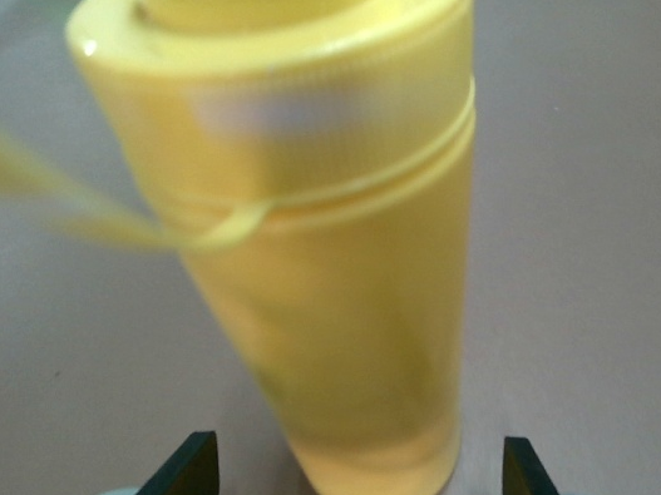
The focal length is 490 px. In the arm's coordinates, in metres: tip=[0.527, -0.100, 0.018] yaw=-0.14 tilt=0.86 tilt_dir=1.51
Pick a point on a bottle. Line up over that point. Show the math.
Bottle: at (297, 93)
Going straight down, the gripper lands at: (364, 446)
Offset right in the image ≈ 0.009 m, after correcting for the viewing angle (in raw pixels, the point is left of the landing spot)
Offset up in the image ≈ -0.005 m, after correcting for the viewing angle (in raw pixels, the point is above the landing spot)
Image right, in the arm's axes = (cos(yaw), sin(yaw)) = (cos(-0.14), sin(-0.14)) = (0.990, -0.140)
Image up, in the arm's axes = (-sin(yaw), cos(yaw)) = (0.140, 0.990)
Move = offset right × image right + offset up × image up = 0.009 × (0.990, -0.140) + (-0.005) × (0.140, 0.990) = (0.008, -0.006) m
New position = tip + move = (0.527, -0.100) + (0.008, -0.006) = (0.535, -0.106) m
Distance to move = √(0.008² + (-0.006)²) = 0.010 m
Lined up before moving (within 0.02 m)? 0.010 < 0.02, so yes
